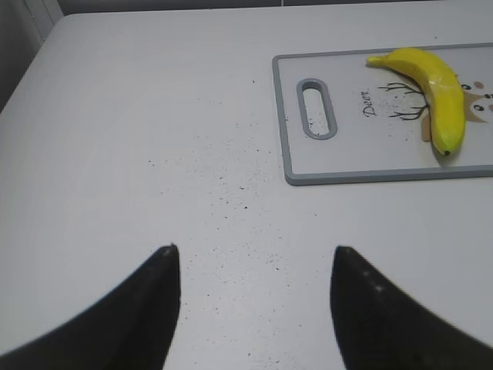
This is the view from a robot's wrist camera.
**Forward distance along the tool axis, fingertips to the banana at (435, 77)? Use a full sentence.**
To be level with the banana, the gripper must still advance 358 mm.

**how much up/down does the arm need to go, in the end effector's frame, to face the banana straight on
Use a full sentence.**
Aligning the fingers with the banana, as seen in the wrist camera, takes a vertical move of 22 mm up.

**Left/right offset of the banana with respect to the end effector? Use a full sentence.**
For the fingers to line up with the banana, the hand should shift 215 mm to the right.

